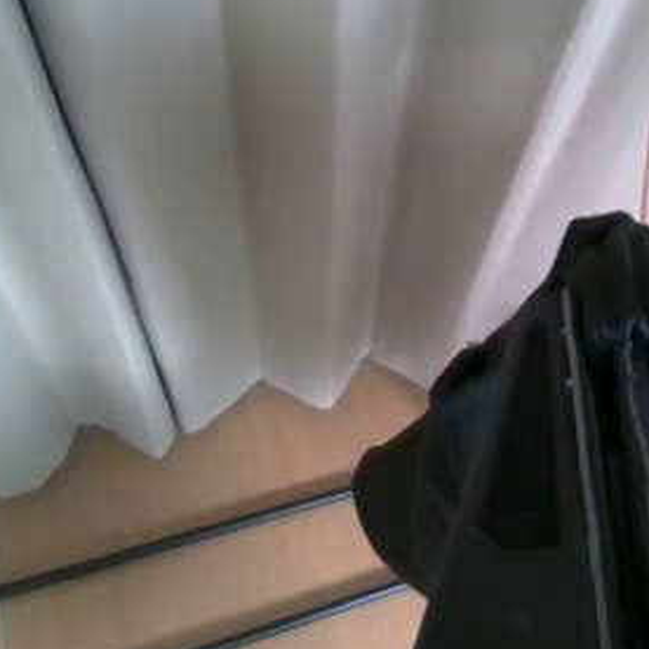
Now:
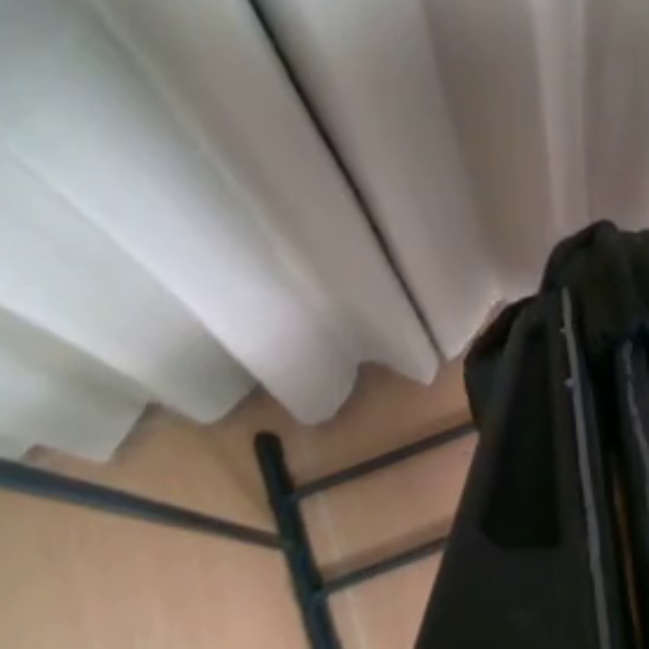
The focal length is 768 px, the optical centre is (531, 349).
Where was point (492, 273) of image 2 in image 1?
[255, 352]
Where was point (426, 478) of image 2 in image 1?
[147, 590]
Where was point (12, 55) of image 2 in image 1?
out of view
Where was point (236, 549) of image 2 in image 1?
out of view
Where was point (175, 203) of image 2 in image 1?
out of view
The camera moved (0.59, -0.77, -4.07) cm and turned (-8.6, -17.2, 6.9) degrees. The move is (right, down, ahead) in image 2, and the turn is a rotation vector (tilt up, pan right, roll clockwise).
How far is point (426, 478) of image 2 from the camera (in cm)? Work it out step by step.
Match in image 1: (147, 590)
Lens distortion: small
Without the rotation = (147, 590) rotated by (8.6, 17.2, -6.9) degrees = (433, 478)
Parallax in x = 433 − 426 = 7 px, too small to triangulate
Estimated depth ≈ 124.1 cm
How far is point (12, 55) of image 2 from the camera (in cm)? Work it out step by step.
Match in image 1: out of view, so can't triangulate
Estimated depth ≈ 51.0 cm
